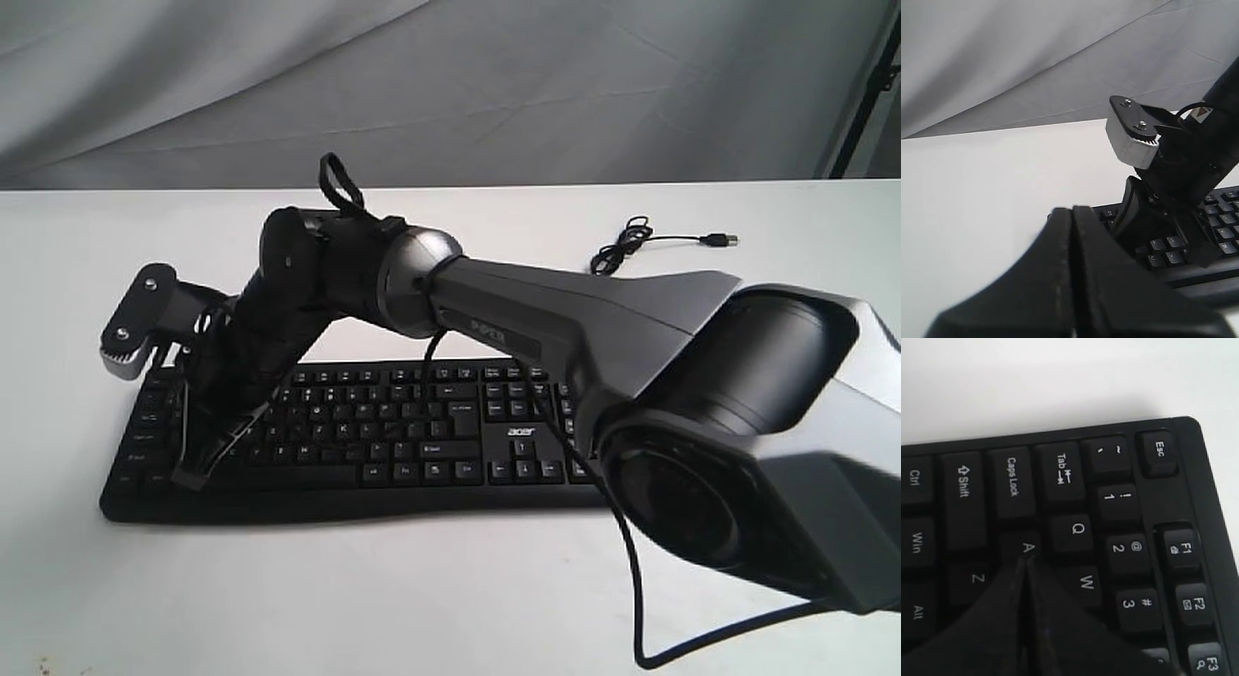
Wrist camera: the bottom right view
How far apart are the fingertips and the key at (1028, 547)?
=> about 0.020 m
